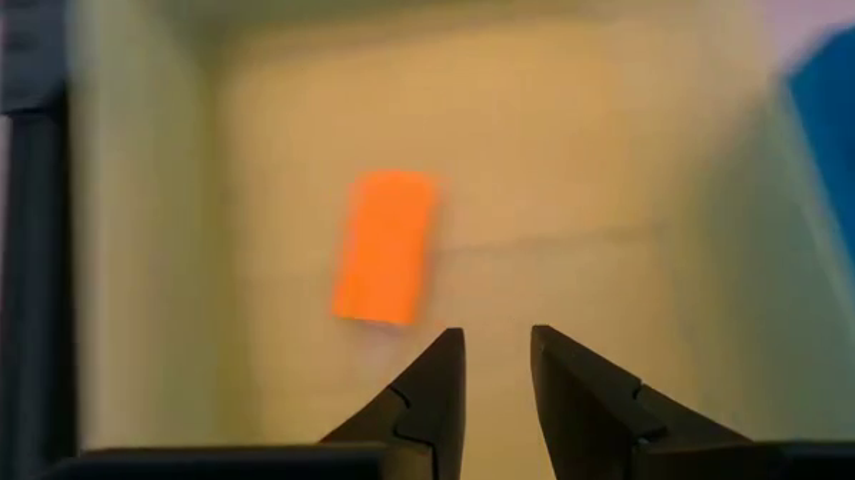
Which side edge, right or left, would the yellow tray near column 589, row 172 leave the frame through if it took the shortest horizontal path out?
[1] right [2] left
1
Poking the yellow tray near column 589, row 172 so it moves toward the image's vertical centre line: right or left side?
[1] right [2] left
1
